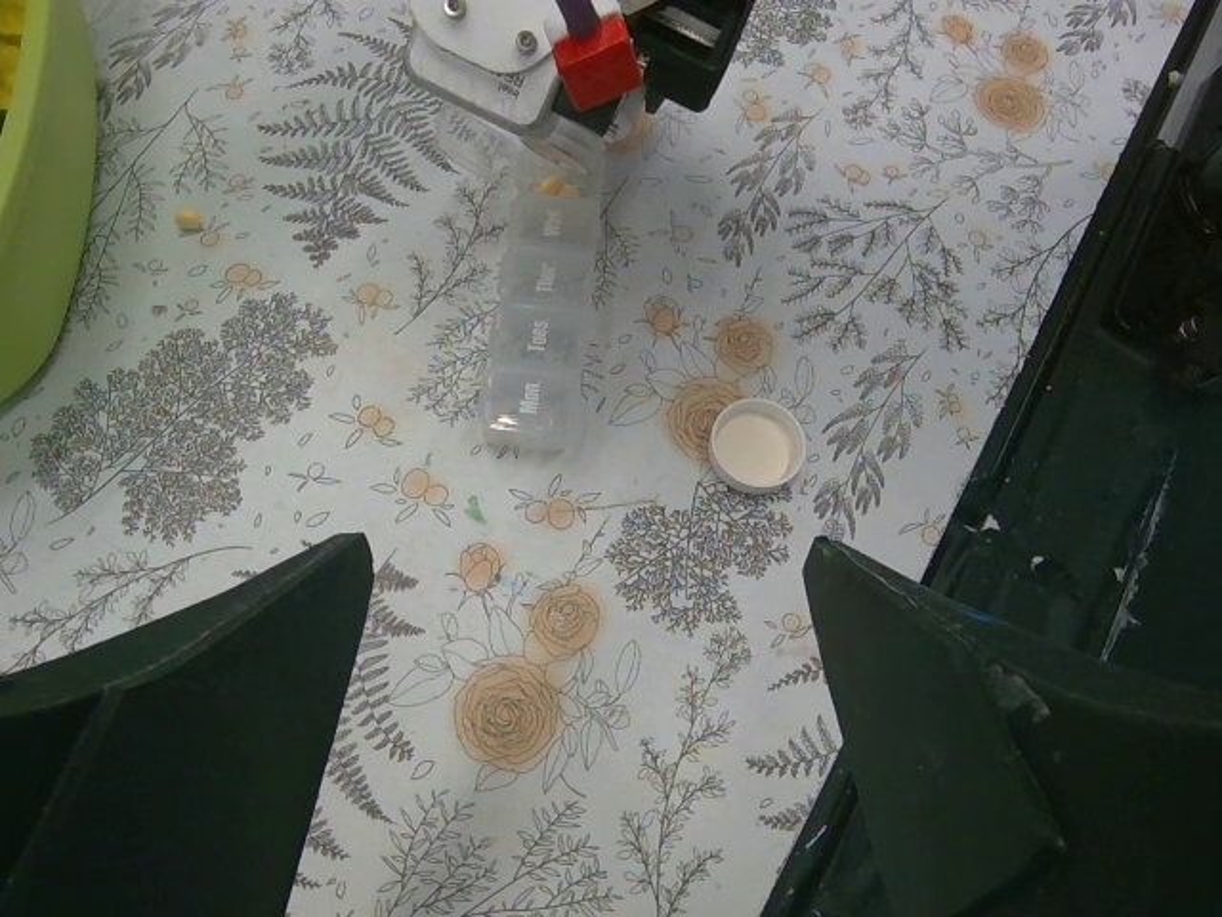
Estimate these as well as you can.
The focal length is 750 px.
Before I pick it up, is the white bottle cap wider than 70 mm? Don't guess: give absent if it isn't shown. nope
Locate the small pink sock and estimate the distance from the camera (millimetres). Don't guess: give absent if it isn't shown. absent
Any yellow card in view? nope
